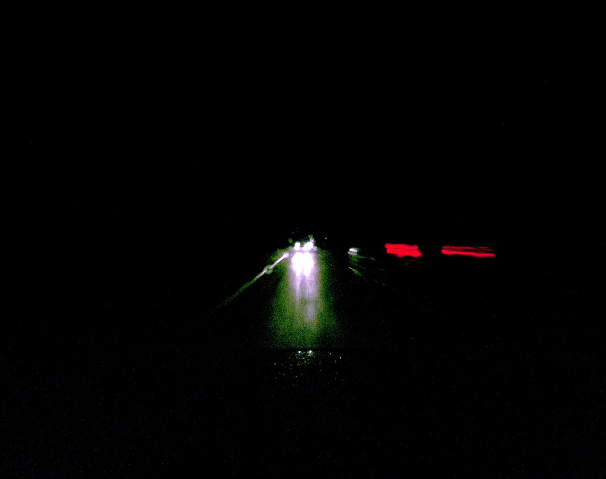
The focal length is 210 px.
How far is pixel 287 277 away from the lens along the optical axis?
10026mm

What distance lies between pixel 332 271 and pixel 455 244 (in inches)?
288

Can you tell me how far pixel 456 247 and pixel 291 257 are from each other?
18019mm

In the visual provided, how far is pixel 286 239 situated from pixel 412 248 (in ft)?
238

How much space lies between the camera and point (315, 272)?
36.0 feet

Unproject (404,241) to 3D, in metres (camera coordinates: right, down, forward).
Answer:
(2.47, -0.01, 5.25)

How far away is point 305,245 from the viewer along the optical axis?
31.8 m

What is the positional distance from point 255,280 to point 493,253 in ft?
24.9

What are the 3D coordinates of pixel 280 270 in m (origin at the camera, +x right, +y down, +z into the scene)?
(-1.39, 1.63, 12.35)

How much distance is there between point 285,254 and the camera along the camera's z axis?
79.4 feet

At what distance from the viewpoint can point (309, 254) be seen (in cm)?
2584

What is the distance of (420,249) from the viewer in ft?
14.7

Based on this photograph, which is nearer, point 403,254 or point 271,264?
point 403,254

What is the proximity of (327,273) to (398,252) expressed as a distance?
540 centimetres

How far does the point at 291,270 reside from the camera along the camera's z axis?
40.8 feet

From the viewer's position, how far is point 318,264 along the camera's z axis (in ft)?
47.8

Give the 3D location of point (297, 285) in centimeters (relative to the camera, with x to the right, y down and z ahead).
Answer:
(-25, 163, 790)

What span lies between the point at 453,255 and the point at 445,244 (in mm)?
258

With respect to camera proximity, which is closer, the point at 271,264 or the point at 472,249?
the point at 472,249

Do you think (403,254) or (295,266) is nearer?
(403,254)

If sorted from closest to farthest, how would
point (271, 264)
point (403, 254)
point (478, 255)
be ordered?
point (478, 255), point (403, 254), point (271, 264)

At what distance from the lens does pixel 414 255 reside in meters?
4.74

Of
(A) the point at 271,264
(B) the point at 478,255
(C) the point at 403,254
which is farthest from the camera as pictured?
(A) the point at 271,264
